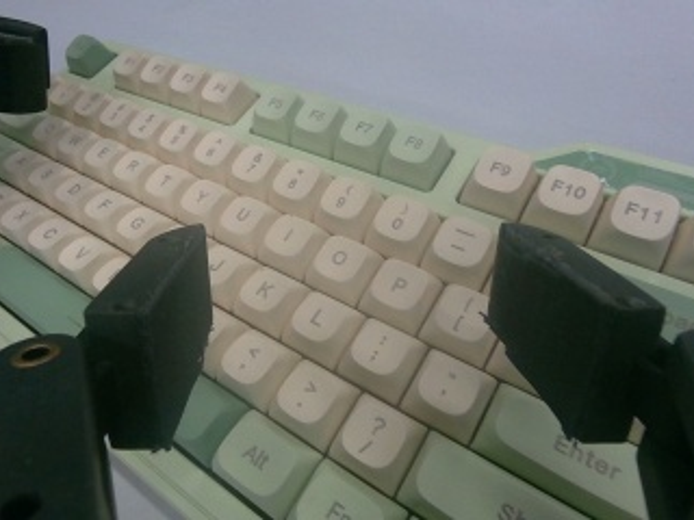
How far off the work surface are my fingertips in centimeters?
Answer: The tips are 4.6 centimetres up.
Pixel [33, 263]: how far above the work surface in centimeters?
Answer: It's 2.5 centimetres up.
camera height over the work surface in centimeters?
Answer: The camera is at 14.0 centimetres.
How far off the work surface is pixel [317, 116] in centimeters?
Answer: Its height is 3.8 centimetres.
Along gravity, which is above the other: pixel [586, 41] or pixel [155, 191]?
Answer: Pixel [155, 191] is higher.
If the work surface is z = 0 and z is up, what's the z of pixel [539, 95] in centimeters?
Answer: It's 0.0 centimetres up.
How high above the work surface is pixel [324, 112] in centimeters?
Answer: Its height is 3.8 centimetres.
